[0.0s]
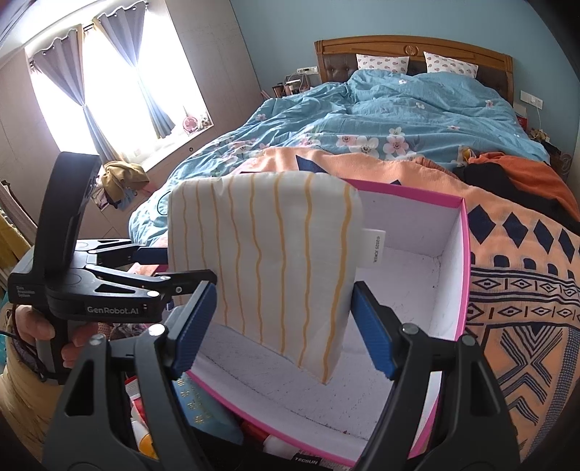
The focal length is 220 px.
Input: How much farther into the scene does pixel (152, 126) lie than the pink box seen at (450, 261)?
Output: 67.4 in
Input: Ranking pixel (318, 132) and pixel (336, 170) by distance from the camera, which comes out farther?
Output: pixel (318, 132)
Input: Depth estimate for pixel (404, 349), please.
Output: 2.5 in
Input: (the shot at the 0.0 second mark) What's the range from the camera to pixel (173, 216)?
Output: 7.6 in
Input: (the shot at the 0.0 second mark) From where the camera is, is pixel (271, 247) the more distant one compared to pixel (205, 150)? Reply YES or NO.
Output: NO
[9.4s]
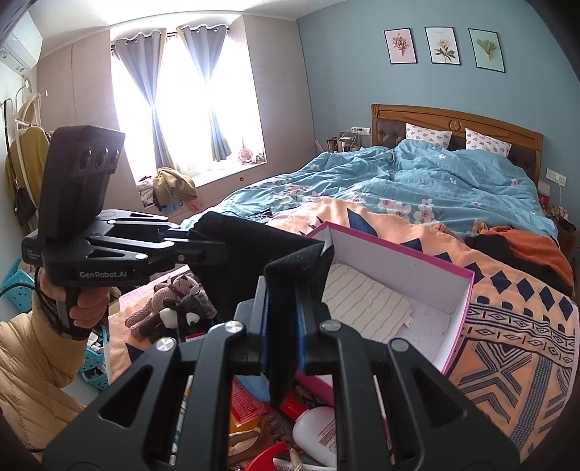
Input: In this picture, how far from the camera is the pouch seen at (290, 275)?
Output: 4.3 in
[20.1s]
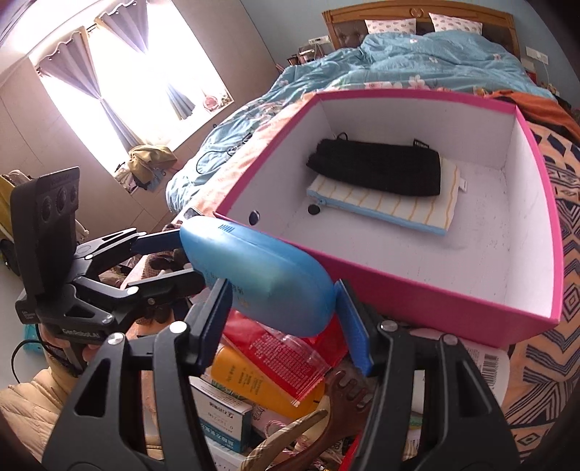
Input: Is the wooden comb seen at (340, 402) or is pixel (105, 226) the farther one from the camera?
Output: pixel (105, 226)
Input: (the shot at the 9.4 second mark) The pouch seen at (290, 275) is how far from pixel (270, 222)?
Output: 22.9 in
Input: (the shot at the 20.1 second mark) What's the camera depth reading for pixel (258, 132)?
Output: 21.7 in
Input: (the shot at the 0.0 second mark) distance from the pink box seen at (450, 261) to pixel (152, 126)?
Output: 100.3 in
